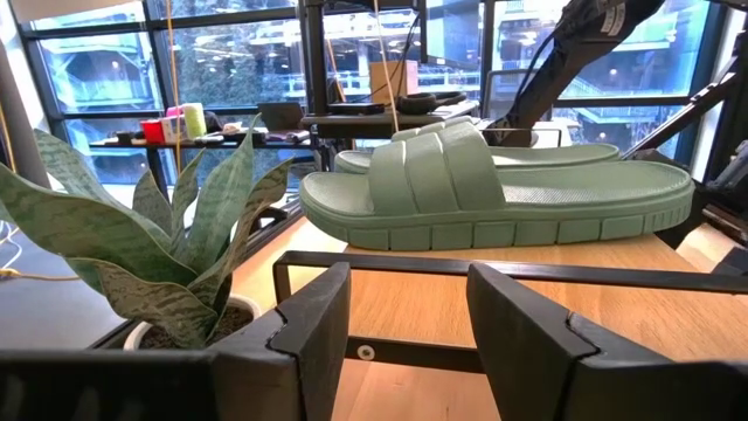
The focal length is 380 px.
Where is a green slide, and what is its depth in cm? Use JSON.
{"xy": [497, 205], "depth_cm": 24.1}
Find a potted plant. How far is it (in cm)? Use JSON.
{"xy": [159, 268], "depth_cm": 23.6}
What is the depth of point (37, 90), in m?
3.284
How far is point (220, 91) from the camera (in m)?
3.264
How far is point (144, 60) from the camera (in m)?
3.191
